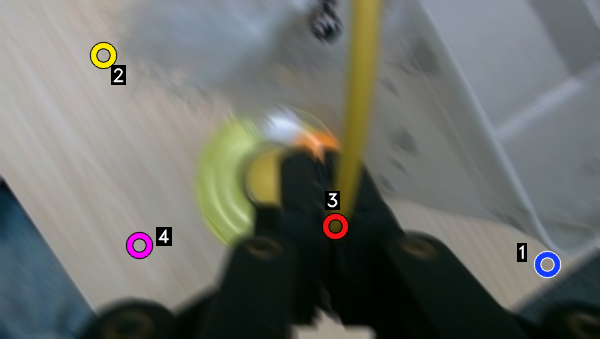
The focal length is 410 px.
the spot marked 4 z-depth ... 0.359 m
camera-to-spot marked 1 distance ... 0.420 m
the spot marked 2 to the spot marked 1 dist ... 0.465 m
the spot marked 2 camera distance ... 0.348 m
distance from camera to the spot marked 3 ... 0.085 m
